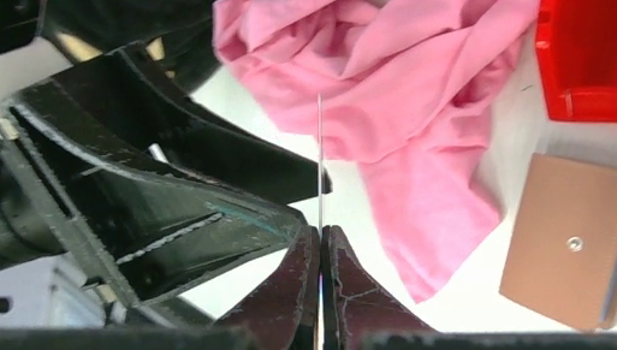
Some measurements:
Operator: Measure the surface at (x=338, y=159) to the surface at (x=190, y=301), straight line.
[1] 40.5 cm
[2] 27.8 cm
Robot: 2
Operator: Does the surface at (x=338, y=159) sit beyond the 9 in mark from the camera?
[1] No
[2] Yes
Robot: 2
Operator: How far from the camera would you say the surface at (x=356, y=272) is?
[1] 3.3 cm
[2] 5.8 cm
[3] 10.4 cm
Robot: 3
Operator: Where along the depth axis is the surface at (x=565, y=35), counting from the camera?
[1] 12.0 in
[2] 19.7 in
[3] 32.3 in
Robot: 1
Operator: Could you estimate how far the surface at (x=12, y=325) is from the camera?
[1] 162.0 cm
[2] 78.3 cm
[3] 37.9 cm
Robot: 2
